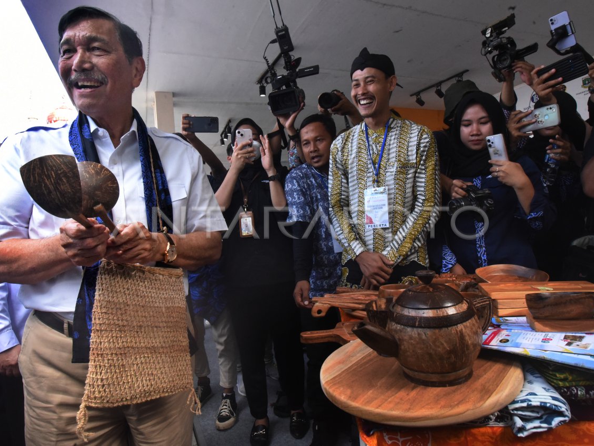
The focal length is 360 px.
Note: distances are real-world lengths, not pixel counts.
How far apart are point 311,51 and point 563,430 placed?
461 centimetres

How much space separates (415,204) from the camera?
1.70m

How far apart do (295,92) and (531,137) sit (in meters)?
1.49

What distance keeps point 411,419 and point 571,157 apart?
2.00 meters

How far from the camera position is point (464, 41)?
456 cm

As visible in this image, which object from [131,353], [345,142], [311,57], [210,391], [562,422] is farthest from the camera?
[311,57]

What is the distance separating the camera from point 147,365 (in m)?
0.90

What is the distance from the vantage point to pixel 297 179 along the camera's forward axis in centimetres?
212

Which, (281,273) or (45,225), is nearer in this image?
(45,225)

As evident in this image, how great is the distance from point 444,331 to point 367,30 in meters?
4.26

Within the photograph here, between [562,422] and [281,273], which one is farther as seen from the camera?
[281,273]

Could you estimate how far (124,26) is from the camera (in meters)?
1.13

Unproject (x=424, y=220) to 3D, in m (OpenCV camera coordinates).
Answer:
(0.58, -0.01, 1.64)

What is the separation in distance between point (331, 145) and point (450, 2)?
2.88m

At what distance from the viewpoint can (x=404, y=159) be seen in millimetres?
1702

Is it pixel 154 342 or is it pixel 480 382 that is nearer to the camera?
pixel 480 382

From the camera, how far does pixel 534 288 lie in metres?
0.96

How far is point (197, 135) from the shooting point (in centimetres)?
798

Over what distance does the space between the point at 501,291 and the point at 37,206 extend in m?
1.25

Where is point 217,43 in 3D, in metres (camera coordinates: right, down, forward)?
(-0.90, -2.03, 4.11)

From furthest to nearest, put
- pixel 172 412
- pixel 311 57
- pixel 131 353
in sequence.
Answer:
1. pixel 311 57
2. pixel 172 412
3. pixel 131 353

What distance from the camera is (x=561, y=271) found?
2053 mm

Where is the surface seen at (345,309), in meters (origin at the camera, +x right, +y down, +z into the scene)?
(0.15, 0.27, 1.14)
